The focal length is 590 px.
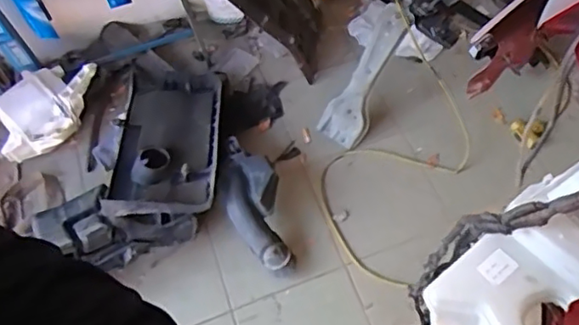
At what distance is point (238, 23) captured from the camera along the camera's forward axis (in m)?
1.88

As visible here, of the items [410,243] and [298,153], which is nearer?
[410,243]

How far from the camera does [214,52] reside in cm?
188.8

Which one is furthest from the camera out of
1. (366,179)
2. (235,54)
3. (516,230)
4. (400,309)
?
(235,54)

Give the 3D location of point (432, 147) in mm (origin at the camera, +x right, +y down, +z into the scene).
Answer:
(397, -46, 1654)

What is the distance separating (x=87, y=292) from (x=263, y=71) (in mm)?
1500

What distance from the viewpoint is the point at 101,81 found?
178.1 centimetres

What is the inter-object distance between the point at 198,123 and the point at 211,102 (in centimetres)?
11.4

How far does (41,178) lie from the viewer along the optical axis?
5.402 ft

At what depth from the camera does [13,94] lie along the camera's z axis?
1.63 meters

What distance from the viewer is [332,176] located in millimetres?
1648

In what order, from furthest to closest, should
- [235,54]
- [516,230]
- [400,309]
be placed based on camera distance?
[235,54] → [400,309] → [516,230]

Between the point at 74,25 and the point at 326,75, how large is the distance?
2.533 feet

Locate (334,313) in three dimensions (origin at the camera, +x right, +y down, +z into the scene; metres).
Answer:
(0.109, 0.361, 1.491)

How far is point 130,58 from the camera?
1802mm

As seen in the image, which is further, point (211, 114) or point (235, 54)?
point (235, 54)

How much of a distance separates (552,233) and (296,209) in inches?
36.74

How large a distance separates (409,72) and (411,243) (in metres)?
0.52

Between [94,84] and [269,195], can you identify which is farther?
[94,84]

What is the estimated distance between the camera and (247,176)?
1.53 m

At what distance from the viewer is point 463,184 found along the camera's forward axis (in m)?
1.58

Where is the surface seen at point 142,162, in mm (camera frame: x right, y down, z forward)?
(-381, -3, 1547)

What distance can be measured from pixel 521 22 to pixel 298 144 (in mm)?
1135
